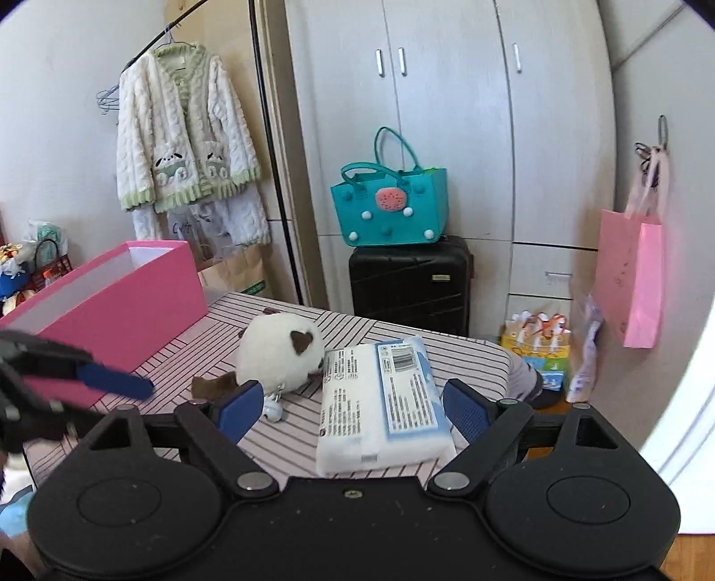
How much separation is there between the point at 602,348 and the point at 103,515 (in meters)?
1.15

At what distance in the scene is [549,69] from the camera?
65.6 centimetres

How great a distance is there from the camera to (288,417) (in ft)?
0.89

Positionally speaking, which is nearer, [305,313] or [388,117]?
[305,313]

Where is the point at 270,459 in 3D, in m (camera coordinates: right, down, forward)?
(-0.063, 0.114, 0.233)

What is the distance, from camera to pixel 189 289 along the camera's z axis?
0.42 metres

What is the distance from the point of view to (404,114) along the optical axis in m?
0.91

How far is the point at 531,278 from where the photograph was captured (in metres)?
1.01

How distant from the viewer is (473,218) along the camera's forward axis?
99.7 centimetres

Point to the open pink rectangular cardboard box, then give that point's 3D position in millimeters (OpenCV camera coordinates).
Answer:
[121, 300], at (-267, -12, 320)

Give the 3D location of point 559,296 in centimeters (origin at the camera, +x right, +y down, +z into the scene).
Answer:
(72.0, -4.6, 99.9)

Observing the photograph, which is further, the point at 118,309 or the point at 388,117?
the point at 388,117

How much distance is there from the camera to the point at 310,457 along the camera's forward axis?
0.23 meters

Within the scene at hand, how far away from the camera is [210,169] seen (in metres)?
1.09

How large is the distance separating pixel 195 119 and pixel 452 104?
90.0cm

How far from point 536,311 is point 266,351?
1.07 meters

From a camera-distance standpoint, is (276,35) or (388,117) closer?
(388,117)

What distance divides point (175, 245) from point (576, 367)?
1.15 m
